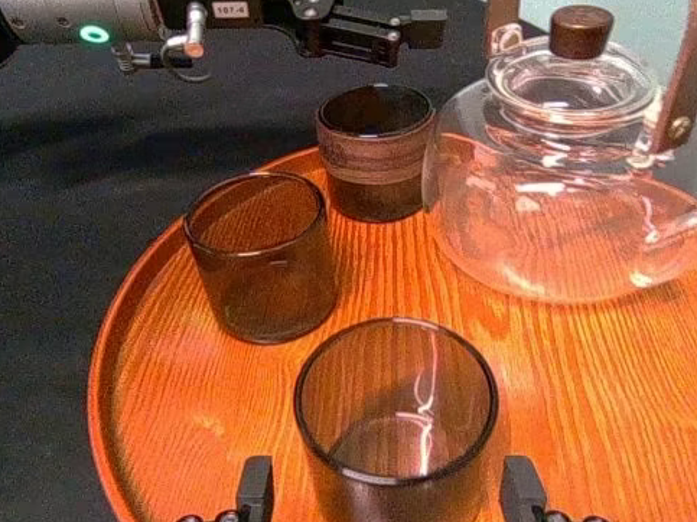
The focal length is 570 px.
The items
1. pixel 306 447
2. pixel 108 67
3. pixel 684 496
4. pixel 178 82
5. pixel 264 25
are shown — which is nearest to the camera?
pixel 306 447

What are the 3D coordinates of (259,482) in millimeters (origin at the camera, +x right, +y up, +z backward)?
(-26, -64, -159)

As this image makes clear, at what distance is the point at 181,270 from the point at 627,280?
0.236 metres

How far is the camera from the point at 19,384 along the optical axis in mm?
284

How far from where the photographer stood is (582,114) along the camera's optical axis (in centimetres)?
24.4

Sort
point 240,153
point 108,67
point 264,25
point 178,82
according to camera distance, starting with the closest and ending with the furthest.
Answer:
point 264,25 < point 240,153 < point 178,82 < point 108,67

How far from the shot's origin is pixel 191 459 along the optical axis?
0.234 m

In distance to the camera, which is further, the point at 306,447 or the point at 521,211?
the point at 521,211

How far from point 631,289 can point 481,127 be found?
0.340 feet

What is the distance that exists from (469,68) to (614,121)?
313 mm

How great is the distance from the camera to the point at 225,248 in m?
0.292

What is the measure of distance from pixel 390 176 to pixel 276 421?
15.5 cm

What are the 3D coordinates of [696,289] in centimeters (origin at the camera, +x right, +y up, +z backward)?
(17.8, -1.4, -28.2)

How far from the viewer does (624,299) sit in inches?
11.15

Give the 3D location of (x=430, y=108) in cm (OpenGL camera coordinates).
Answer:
(4.7, 8.6, -32.9)

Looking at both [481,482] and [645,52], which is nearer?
[481,482]

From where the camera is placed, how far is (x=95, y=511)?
0.740ft

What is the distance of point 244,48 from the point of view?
2.020ft

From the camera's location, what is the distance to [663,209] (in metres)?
0.238

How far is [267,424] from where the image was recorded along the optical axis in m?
0.245

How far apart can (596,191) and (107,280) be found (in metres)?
0.271

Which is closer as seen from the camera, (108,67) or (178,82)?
(178,82)

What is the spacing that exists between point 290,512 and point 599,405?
137 mm
